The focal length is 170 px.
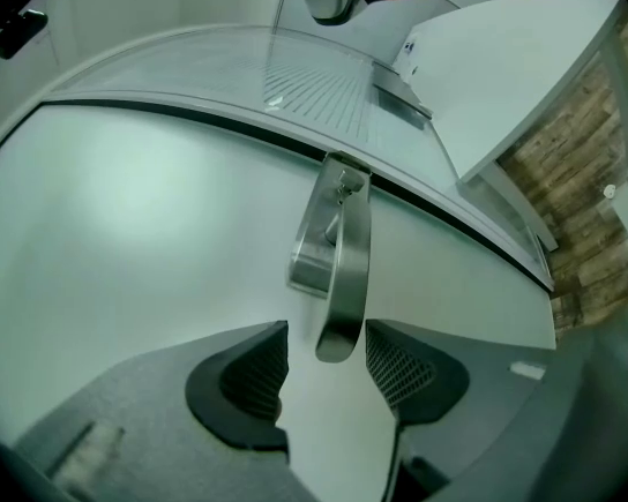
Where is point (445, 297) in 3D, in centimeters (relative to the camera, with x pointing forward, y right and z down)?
(19.7, 17.4, 6.5)

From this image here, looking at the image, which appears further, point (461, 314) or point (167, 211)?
point (461, 314)

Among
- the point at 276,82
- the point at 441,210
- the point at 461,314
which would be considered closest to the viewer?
the point at 461,314

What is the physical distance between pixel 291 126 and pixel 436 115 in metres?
0.54

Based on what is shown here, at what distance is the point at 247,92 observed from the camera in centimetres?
24.3

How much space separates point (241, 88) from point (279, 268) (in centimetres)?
36.1

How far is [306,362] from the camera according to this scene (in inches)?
5.10

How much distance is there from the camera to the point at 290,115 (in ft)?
0.72

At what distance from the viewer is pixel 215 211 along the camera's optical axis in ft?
0.51

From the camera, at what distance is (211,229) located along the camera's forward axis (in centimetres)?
15.0

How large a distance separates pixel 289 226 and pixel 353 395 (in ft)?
0.55

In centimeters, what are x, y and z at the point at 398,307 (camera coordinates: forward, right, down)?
(17.2, 9.1, 6.2)

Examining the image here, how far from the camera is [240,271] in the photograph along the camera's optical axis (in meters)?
0.14

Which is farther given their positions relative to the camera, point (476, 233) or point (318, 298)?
point (476, 233)

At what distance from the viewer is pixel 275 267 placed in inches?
6.08

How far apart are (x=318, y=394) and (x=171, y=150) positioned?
1.008 ft

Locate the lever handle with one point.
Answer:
(343,270)

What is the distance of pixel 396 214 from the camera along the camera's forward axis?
0.752 feet
